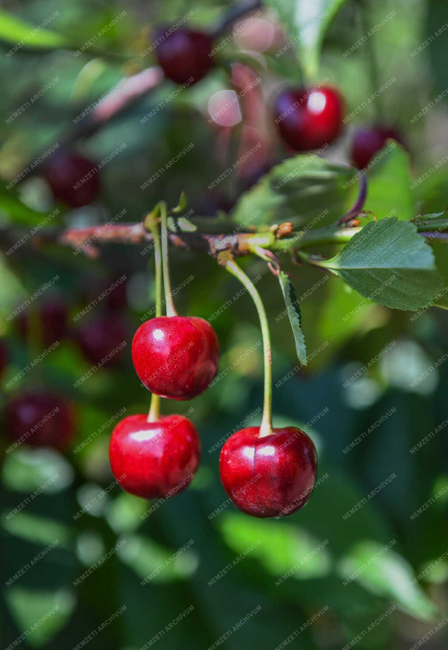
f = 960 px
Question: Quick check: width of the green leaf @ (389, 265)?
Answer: 21mm

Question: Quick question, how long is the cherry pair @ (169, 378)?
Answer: 68mm

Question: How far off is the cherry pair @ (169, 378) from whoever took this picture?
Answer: 207mm

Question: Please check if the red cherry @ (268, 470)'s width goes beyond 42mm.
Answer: No

